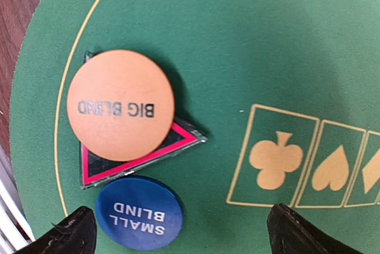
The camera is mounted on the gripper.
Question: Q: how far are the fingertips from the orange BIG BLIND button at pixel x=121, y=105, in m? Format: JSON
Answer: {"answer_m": 0.060}

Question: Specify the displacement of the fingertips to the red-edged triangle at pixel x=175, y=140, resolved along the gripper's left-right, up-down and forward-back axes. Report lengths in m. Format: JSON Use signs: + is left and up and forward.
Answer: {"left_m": 0.003, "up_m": 0.036, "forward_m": 0.016}

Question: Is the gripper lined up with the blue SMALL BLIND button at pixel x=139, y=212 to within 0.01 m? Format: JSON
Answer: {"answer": false}

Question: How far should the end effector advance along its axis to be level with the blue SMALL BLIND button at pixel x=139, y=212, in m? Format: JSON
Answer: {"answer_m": 0.009}

